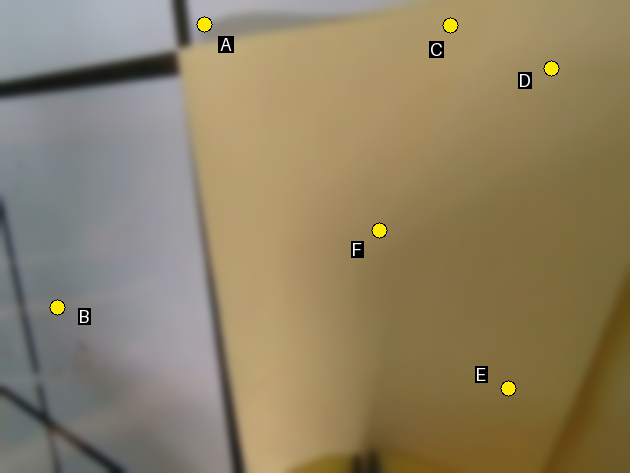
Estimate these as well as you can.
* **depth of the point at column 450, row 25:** 6.8 centimetres.
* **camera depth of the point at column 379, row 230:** 8.2 centimetres.
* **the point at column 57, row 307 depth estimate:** 16.8 centimetres.
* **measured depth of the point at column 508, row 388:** 7.3 centimetres.
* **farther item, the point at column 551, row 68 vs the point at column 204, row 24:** The point at column 204, row 24.
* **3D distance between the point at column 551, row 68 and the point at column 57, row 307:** 14.7 centimetres.
